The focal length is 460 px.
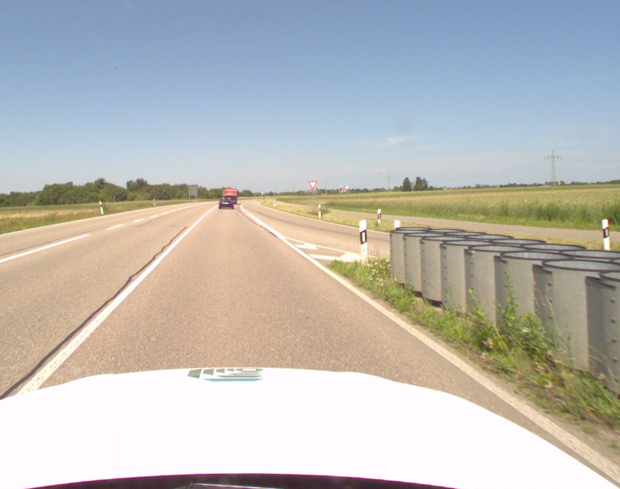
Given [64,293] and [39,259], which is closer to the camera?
[64,293]

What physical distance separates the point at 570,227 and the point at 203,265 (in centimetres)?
1737

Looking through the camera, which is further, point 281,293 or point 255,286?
point 255,286

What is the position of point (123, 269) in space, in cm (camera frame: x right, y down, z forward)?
(-384, 54, 898)

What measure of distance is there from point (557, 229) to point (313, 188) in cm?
2231

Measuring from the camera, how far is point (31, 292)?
6.84 m

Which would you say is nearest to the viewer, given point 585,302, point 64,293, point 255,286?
point 585,302

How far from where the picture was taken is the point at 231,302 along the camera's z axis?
6625 millimetres

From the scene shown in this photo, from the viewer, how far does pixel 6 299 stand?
6.37 m

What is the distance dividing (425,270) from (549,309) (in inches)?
94.2

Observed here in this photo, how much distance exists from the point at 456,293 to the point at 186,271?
5.10m

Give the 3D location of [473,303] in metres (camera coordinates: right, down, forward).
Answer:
(1.69, 0.60, 5.58)

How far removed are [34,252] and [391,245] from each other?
9.60 metres

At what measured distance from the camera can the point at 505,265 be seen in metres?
4.98

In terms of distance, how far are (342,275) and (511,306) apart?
4414 millimetres

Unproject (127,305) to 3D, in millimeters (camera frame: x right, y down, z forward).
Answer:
(-2566, 855, 6190)

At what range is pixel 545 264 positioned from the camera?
15.1 feet

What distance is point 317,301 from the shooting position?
680 cm

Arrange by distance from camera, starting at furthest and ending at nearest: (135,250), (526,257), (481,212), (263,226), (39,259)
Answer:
(481,212) > (263,226) > (135,250) > (39,259) > (526,257)

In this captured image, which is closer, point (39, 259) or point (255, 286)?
point (255, 286)

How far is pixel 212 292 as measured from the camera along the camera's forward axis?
286 inches

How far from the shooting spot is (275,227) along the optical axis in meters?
22.1

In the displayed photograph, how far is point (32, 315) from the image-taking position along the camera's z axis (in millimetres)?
5509
